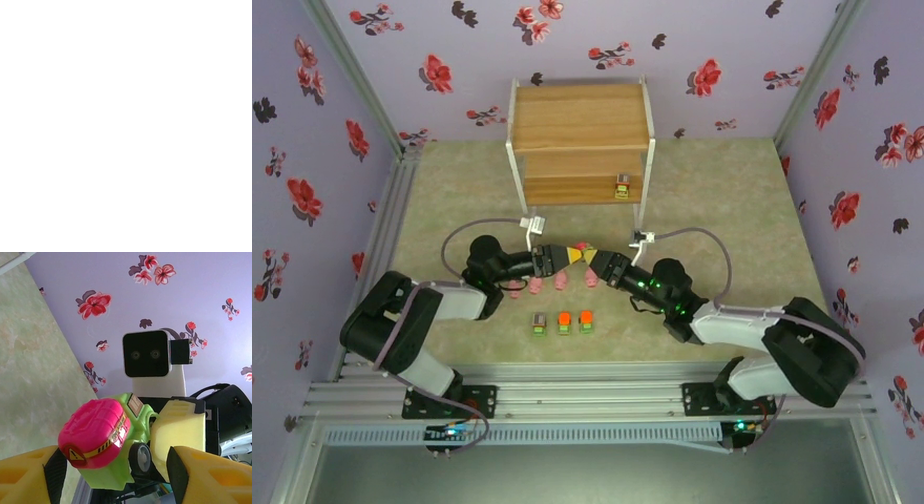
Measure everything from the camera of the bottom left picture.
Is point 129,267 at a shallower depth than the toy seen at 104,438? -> no
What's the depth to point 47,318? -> Maybe 24.0 inches.
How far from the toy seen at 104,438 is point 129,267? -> ~26.9 inches
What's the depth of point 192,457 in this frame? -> 3.1 inches from the camera.
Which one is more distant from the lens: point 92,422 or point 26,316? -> Farther: point 26,316
